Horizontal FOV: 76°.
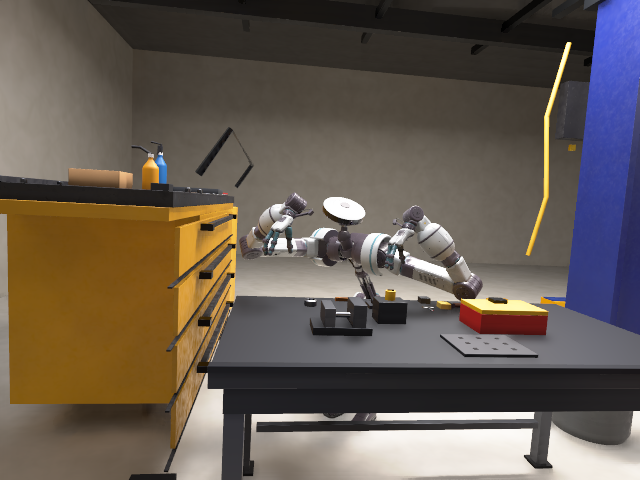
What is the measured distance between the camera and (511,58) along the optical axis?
322.84 inches

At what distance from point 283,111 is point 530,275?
261.44 inches

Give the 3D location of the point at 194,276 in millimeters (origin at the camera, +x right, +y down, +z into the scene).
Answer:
(-603, 175, 1956)

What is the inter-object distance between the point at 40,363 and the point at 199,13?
17.801 ft

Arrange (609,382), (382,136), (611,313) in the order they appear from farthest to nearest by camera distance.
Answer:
(382,136) > (611,313) > (609,382)

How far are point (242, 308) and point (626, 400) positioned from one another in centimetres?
142.1

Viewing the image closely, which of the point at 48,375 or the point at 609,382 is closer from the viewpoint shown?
the point at 609,382

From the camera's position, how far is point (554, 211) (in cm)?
1054.6

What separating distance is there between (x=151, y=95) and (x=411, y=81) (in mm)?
6052

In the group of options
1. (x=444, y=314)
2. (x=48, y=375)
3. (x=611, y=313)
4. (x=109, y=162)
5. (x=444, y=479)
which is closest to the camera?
(x=444, y=314)

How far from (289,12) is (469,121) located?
230.78 inches

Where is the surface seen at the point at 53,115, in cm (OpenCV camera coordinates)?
(-380.2, -177.6, 580.9)

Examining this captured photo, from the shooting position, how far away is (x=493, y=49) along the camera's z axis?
25.575 feet

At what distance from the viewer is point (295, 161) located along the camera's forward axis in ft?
31.710

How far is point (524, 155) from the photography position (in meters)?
10.304

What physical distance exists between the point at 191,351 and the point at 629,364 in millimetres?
1759

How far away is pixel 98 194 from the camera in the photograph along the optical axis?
1.440m

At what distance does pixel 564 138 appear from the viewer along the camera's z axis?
4.092 metres

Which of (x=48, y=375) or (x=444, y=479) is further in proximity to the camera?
(x=48, y=375)

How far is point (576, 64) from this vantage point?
328.10 inches

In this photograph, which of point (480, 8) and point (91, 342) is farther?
point (480, 8)

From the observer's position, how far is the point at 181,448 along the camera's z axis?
2.144 metres

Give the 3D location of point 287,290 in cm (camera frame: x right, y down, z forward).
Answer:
(-48.4, 75.1, 605.7)
